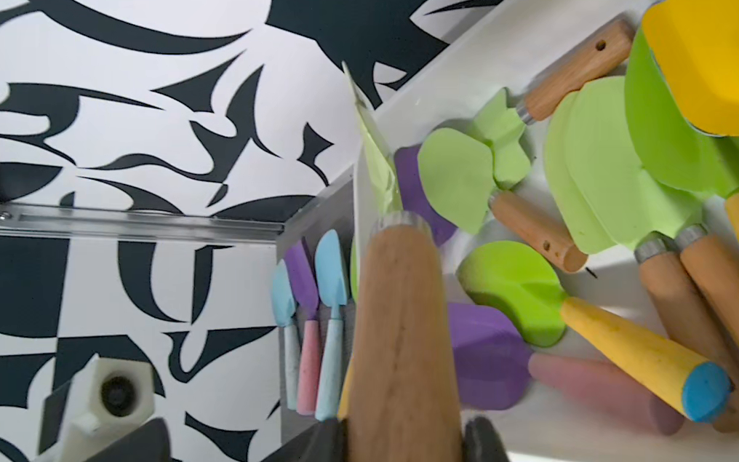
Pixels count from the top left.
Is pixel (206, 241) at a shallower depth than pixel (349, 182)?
No.
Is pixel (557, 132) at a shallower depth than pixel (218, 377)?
Yes.
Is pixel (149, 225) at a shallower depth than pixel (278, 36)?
No.
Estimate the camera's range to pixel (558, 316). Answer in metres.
Maybe 0.32 meters.
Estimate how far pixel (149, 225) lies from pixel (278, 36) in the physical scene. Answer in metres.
Somewhere around 0.47 meters.
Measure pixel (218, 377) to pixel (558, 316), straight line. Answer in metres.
The distance is about 0.61 meters.
